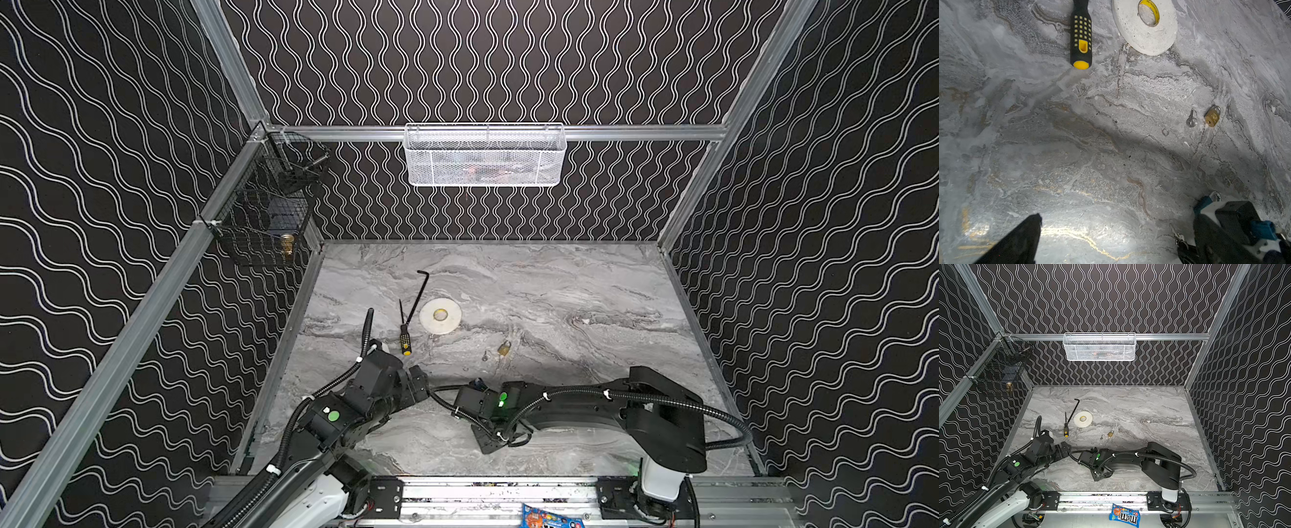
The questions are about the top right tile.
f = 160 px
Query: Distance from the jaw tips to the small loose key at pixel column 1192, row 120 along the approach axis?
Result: The small loose key at pixel column 1192, row 120: 20.4 centimetres.
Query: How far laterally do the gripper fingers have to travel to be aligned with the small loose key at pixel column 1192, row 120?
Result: My estimate is 13.5 centimetres to the right.
